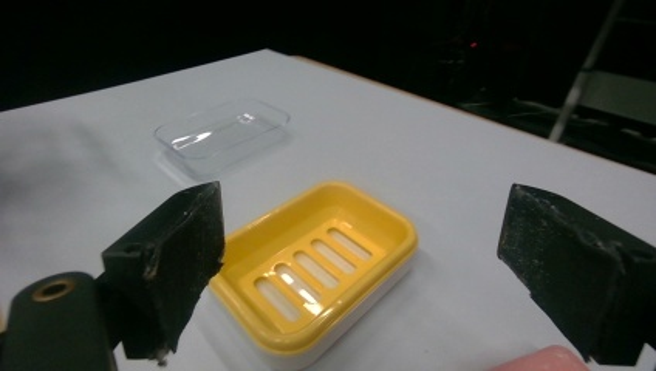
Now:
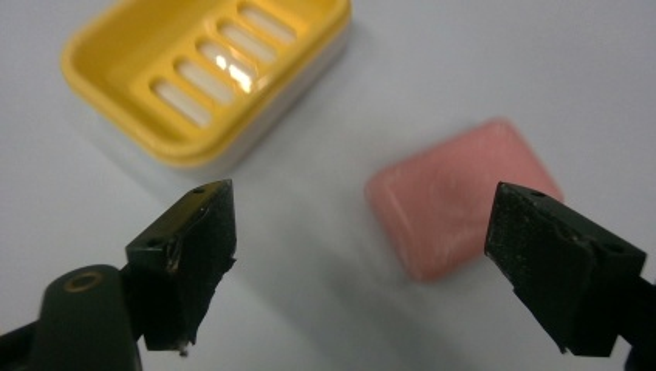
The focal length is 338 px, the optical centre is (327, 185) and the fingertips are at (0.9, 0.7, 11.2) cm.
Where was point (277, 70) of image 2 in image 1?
[358, 282]
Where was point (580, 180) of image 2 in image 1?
out of view
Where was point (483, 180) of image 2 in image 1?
out of view
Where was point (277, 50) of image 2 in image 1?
[357, 266]
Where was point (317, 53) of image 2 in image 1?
[393, 273]
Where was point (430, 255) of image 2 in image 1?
out of view
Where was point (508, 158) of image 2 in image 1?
out of view
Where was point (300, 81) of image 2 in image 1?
[377, 292]
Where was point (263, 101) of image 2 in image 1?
[348, 307]
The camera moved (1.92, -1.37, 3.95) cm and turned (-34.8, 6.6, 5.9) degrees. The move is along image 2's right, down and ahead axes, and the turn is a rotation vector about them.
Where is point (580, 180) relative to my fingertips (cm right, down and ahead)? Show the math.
Same point in image 1: out of view, so can't triangulate
Depth ≈ 18.2 cm
Right of the camera ≈ 13.8 cm
Down from the camera ≈ -0.3 cm
Offset = (right, down, depth) - fingertips = (13.8, -0.3, 18.2) - (0.9, 0.7, 11.2) = (12.9, -1.0, 7.0) cm
If I closed now, would that point be between the fingertips? no
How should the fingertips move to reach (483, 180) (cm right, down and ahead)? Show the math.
Same point in image 1: out of view, so can't triangulate
Depth ≈ 14.9 cm
Right of the camera = (x - centre x) × depth / focal length = (483 - 327) × 14.9 / 338 = 6.9 cm
Down from the camera = (y - centre y) × depth / focal length = (180 - 185) × 14.9 / 338 = -0.2 cm
Offset = (right, down, depth) - fingertips = (6.9, -0.2, 14.9) - (0.9, 0.7, 11.2) = (6.0, -0.9, 3.7) cm
If I closed now, would that point be between the fingertips? no
